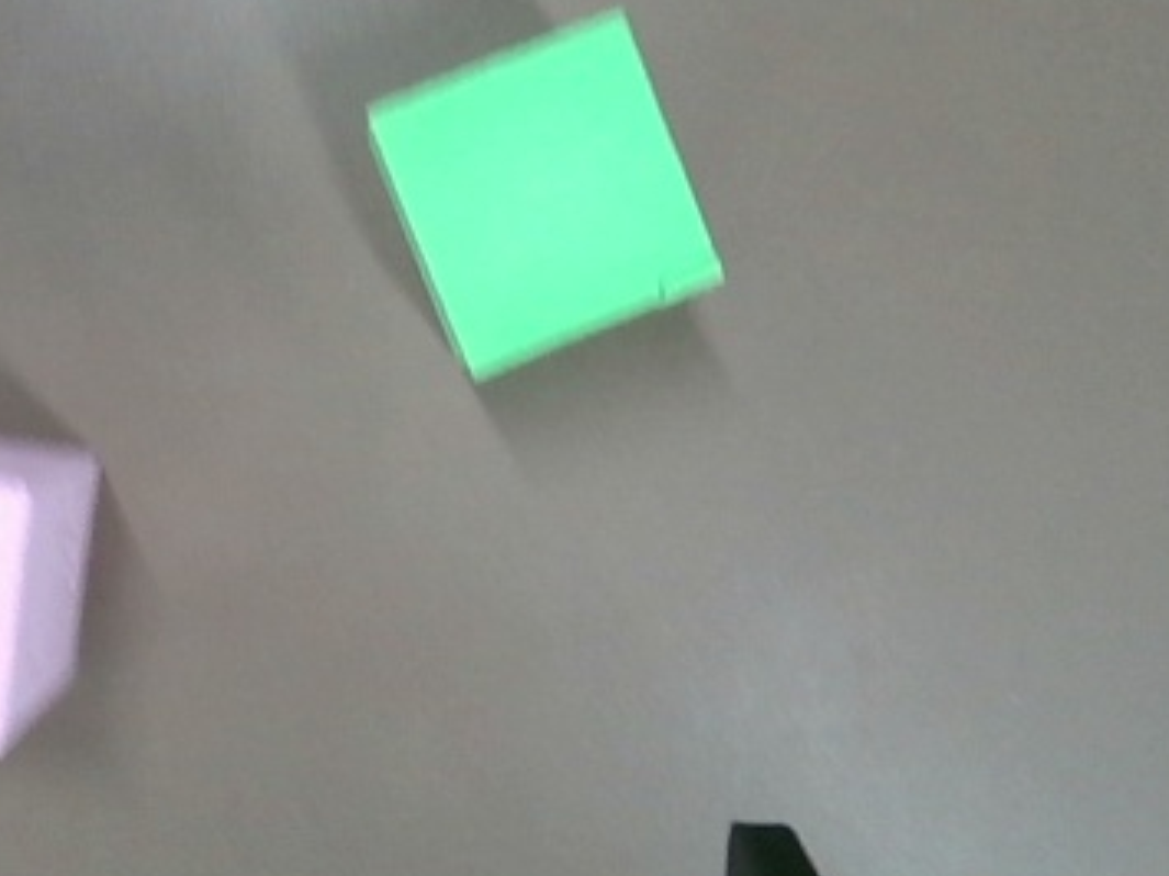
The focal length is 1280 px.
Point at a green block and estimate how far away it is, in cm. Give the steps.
Pixel: (541, 192)
Opposite edges: (491, 60), (597, 330)
Span in pixels = √((597 - 491)² + (330 - 60)²) = 290 px
Physical span ≈ 6.3 cm
Distance from the camera = focal length × physical span / span in pixels = 1280 × 6.3 / 290 = 27.8 cm
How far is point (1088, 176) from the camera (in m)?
0.340
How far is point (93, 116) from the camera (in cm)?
33.1
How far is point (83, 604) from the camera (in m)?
0.343
